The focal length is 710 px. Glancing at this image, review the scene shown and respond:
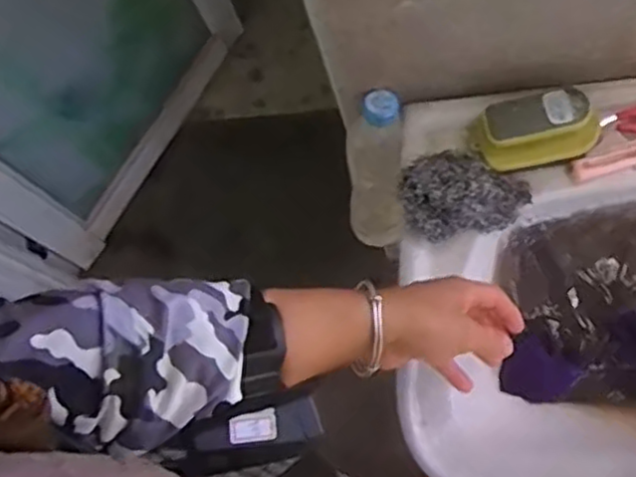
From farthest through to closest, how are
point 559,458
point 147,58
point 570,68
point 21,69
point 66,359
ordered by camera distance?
point 147,58 > point 21,69 > point 570,68 > point 559,458 > point 66,359

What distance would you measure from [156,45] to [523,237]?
903mm

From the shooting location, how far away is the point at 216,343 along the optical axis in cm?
38.5

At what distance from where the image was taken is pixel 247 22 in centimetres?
164.2

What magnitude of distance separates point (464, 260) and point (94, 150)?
35.54 inches

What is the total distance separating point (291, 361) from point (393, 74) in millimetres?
302

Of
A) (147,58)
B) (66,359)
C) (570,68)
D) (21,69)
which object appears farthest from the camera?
(147,58)

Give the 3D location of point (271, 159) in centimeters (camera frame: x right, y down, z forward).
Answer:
(-9.3, -16.5, 152.0)

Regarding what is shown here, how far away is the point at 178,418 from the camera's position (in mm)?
380

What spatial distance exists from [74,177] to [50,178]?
0.053m

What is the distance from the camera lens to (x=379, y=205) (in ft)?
2.465

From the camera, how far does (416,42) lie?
0.577 meters

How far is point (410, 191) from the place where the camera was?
598 millimetres

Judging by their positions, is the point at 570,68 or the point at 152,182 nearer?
the point at 570,68

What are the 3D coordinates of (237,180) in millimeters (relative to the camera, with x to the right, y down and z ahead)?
(-163, -122, 1533)

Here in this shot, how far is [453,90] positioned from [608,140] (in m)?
0.152

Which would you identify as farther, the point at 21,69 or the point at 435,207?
the point at 21,69

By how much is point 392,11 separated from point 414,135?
14.7 centimetres

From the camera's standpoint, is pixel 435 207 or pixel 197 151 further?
pixel 197 151

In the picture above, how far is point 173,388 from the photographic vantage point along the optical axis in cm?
37.7

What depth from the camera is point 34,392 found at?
31.2cm

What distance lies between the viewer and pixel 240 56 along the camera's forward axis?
159.9 centimetres

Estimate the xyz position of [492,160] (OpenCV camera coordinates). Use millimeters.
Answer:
(152, -68, 605)
